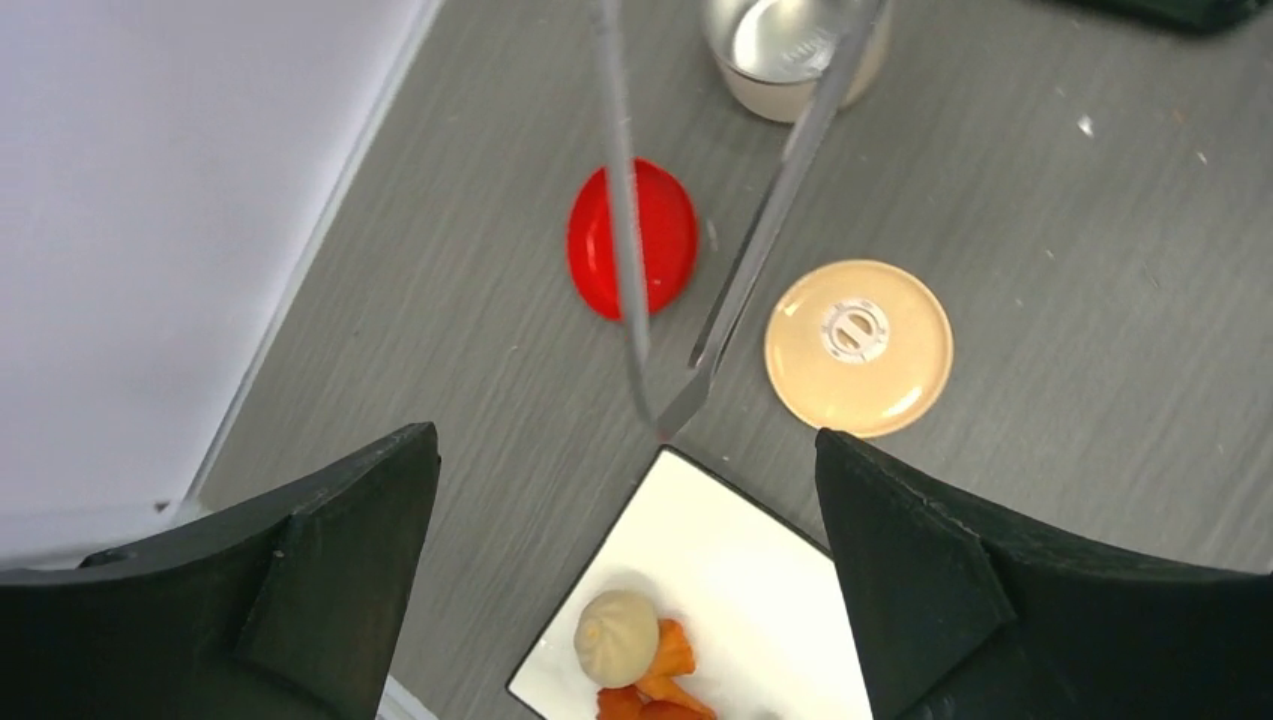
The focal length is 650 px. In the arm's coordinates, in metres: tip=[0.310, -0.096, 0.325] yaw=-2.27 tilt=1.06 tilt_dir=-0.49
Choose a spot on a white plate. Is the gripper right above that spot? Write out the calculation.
White plate: pixel (736, 576)
Going straight down, the gripper lands at: (793, 456)
Gap right in the image ≈ -0.039 m
Gap up in the image ≈ -0.078 m
Image right, in the arm's axes = (cos(yaw), sin(yaw)) = (cos(-2.27), sin(-2.27)) = (-0.644, -0.765)
Image up, in the arm's axes = (-sin(yaw), cos(yaw)) = (0.765, -0.644)
Move = gap right × image right + gap up × image up = -0.039 × (-0.644, -0.765) + (-0.078) × (0.765, -0.644) = (-0.035, 0.080) m
Goal = tip + move = (0.310, -0.096) + (-0.035, 0.080) = (0.275, -0.016) m
Distance to move = √((-0.035)² + 0.080²) = 0.087 m
Lined up (within 0.02 m)? 0.087 ≥ 0.02, so no
